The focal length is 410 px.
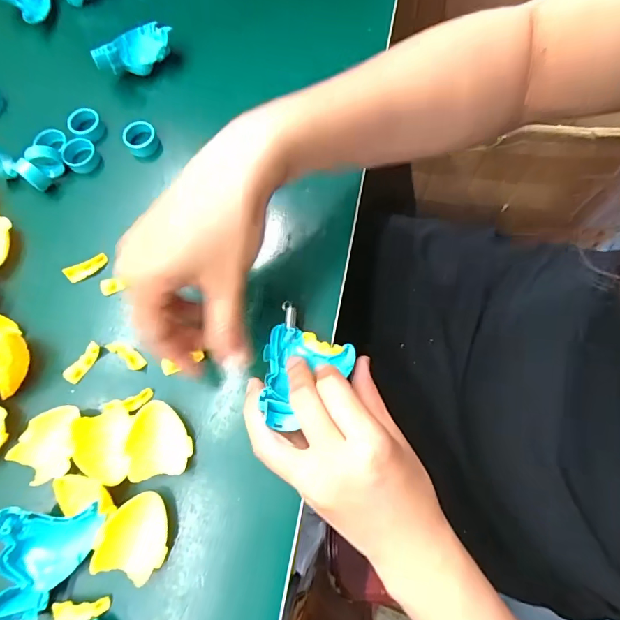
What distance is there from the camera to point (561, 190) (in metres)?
0.544

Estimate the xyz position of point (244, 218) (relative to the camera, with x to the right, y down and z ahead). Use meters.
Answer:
(-0.033, -0.045, 0.206)

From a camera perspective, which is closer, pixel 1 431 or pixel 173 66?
pixel 1 431

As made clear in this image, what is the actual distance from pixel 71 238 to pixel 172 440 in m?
0.178

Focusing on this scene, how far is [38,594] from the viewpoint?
23.9 cm

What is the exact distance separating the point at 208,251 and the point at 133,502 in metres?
0.157

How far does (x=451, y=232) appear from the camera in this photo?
0.426 meters

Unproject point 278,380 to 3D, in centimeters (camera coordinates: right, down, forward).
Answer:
(-2.1, 4.6, 27.0)

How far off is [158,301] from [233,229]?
0.054 metres

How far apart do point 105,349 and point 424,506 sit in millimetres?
230

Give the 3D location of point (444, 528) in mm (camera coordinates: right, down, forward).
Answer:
(78, 126, 239)

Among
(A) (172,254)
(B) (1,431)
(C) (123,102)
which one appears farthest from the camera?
(C) (123,102)

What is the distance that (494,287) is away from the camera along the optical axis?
0.375m

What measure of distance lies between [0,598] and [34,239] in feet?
0.772

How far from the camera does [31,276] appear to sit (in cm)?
31.2

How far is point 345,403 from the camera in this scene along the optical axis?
228 millimetres

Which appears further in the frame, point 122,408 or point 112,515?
point 122,408

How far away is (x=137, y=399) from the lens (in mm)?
271

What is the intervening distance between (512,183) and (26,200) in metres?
0.542

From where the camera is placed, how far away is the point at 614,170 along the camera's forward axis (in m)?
0.505

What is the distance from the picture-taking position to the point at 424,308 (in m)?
0.386

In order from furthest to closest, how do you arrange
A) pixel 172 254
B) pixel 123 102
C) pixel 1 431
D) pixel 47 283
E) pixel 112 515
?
1. pixel 123 102
2. pixel 47 283
3. pixel 1 431
4. pixel 112 515
5. pixel 172 254

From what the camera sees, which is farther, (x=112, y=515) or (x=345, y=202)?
(x=345, y=202)
